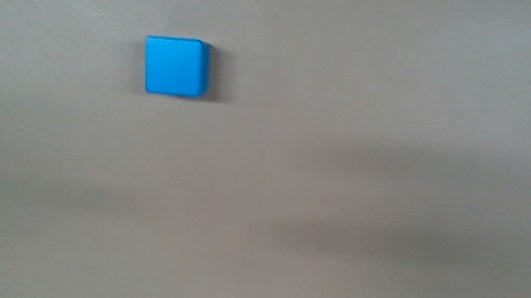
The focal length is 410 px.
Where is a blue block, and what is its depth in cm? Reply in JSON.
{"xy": [177, 62], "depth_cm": 35.1}
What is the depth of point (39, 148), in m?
0.42
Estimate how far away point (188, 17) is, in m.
0.39
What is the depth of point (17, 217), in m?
0.45
